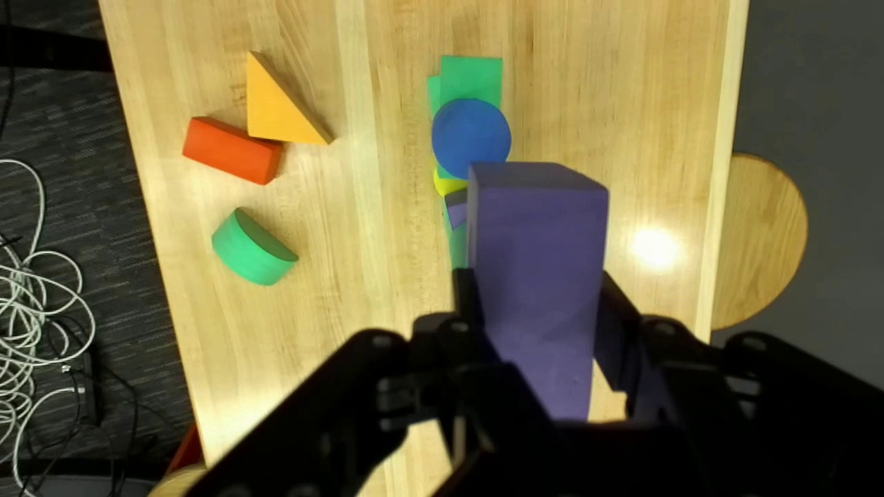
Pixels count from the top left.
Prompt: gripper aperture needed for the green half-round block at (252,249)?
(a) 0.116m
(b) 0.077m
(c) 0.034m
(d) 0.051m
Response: (d) 0.051m

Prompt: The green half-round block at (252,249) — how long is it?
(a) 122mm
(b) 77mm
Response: (b) 77mm

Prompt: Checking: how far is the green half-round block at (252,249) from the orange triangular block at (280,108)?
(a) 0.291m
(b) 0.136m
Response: (b) 0.136m

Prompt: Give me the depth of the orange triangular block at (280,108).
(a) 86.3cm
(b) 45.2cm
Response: (b) 45.2cm

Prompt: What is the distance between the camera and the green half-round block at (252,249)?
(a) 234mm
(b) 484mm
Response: (b) 484mm

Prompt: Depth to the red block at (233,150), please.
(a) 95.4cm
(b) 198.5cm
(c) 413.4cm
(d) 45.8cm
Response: (d) 45.8cm

